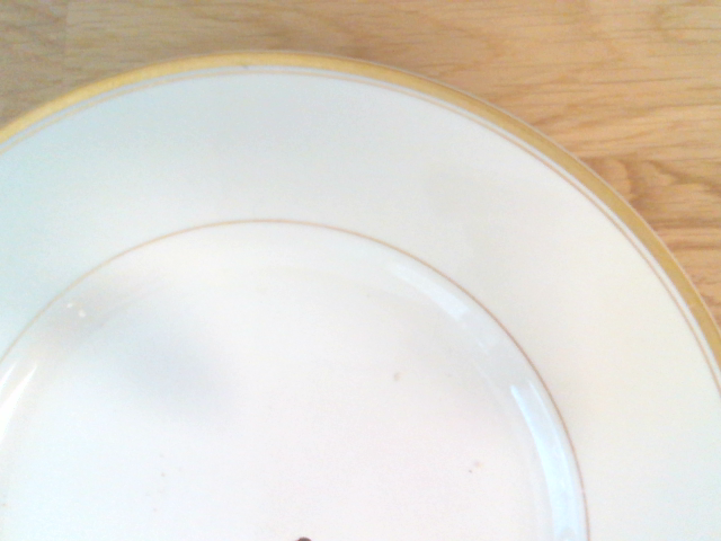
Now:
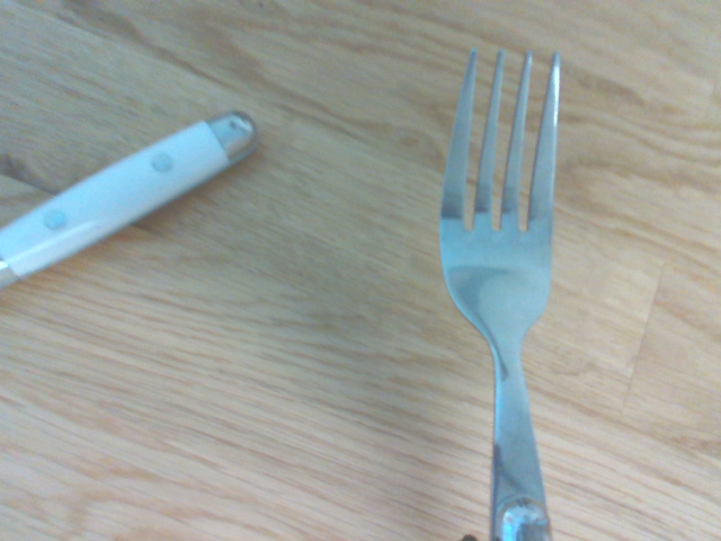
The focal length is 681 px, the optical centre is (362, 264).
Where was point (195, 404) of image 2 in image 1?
out of view
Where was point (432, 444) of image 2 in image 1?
out of view
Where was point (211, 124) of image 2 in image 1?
out of view
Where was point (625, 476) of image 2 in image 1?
out of view
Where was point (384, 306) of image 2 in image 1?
out of view
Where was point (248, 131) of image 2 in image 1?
out of view
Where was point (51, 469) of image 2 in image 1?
out of view
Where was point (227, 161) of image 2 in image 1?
out of view
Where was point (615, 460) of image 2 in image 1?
out of view
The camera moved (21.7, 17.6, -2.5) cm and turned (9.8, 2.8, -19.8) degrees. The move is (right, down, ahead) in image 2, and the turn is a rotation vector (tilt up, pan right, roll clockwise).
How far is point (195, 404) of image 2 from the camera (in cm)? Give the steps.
Same point in image 1: out of view, so can't triangulate
Estimated depth ~ 18.8 cm
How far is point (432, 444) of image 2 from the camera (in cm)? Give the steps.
Same point in image 1: out of view, so can't triangulate
Estimated depth ~ 19.2 cm
